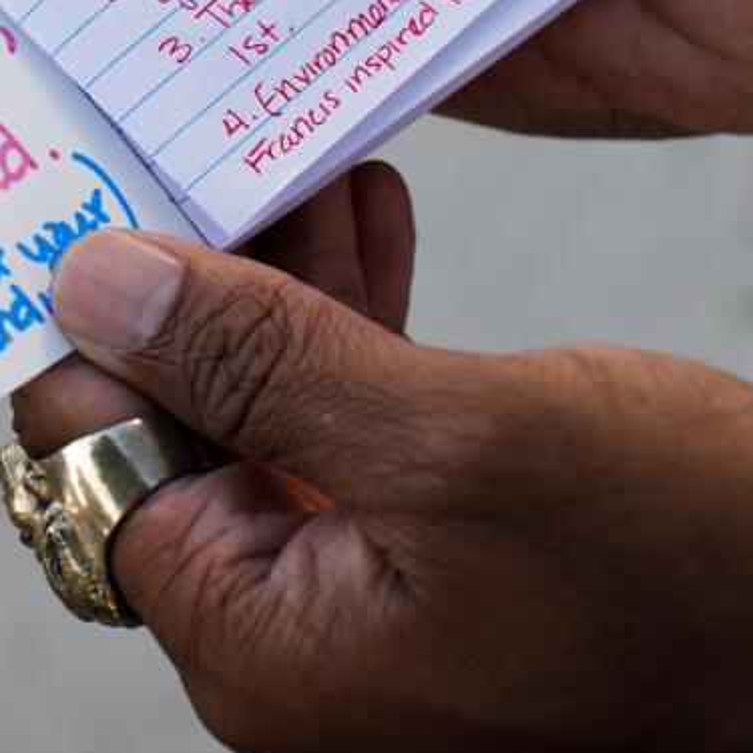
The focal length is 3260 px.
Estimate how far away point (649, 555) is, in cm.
43.8
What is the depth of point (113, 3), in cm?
46.5
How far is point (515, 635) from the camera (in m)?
0.435
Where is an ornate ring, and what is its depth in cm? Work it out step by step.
Location: (91, 503)
Endpoints: (45, 571), (157, 412)
Size in the image = sqrt((157 - 45)^2 + (571 - 412)^2) = 194 px
True size: about 2.7 cm
Depth = focal length * true size / size in the image = 3260 * 2.7 / 194 = 45.4 cm
